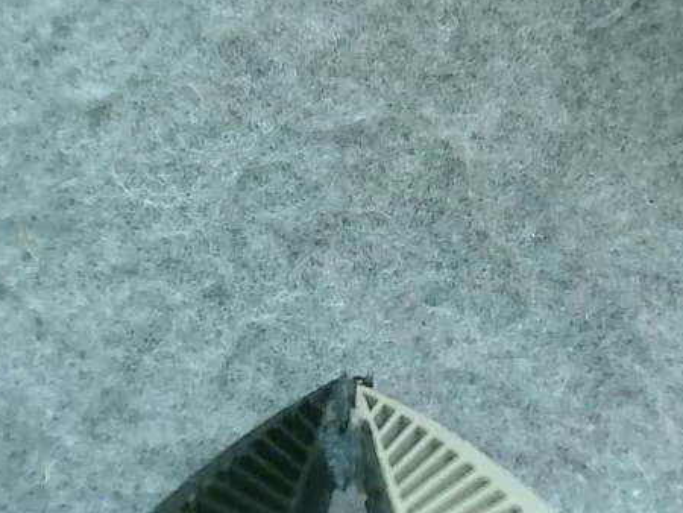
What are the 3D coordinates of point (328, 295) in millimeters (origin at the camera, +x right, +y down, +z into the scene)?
(-3, 8, 135)

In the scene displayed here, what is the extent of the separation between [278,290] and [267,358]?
1.3 cm

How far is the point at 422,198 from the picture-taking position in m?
0.14

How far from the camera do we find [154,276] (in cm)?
13.6

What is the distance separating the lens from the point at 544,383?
0.13m

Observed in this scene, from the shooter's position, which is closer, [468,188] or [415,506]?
[415,506]

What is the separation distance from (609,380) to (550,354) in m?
0.01

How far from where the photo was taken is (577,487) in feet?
0.42

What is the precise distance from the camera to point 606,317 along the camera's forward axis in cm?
13.1

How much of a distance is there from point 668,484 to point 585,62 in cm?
8.5

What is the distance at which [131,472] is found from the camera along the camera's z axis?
0.433ft

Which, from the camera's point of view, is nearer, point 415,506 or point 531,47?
point 415,506

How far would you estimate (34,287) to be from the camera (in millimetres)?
136

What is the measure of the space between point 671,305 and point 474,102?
5.6 cm

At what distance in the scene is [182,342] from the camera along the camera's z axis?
0.13 metres

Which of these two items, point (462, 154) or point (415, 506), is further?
point (462, 154)

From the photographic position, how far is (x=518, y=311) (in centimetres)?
13.3

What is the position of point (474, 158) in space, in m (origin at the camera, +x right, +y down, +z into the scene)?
(0.027, -0.020, 0.137)

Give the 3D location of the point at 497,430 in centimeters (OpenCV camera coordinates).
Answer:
(3.0, 3.4, 13.0)

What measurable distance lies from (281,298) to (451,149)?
0.147 ft
